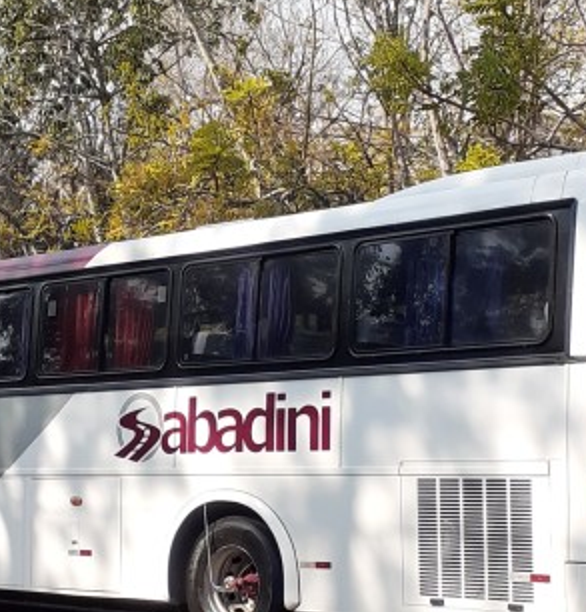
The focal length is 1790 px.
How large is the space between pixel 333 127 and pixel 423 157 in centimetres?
254

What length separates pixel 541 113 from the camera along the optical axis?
18097mm

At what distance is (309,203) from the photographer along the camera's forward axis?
1948 cm

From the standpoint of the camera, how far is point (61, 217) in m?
25.1

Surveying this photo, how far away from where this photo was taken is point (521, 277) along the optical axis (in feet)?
37.9

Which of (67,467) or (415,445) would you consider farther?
(67,467)

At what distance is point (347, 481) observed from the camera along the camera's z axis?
41.0 feet

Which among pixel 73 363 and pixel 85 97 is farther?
pixel 85 97

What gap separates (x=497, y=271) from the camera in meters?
11.7

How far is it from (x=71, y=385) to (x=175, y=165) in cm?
624

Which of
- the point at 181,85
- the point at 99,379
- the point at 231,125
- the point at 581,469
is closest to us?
the point at 581,469

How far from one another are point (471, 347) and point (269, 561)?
2401 mm

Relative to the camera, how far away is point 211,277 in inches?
538

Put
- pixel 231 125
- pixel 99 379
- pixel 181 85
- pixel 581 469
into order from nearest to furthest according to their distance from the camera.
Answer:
pixel 581 469
pixel 99 379
pixel 231 125
pixel 181 85

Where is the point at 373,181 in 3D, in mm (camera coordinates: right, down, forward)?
(885, -1385, 19809)

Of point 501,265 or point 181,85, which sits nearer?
point 501,265

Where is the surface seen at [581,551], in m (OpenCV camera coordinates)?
(1.75, 1.49, 10.98)

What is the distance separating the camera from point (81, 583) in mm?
14476

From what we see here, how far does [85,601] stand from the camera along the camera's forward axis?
1782 centimetres

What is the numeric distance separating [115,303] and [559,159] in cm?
431

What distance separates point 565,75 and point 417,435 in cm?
886

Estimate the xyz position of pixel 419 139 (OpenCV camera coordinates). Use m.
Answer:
(1.47, -1.95, 20.92)

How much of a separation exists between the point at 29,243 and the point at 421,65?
9.73m
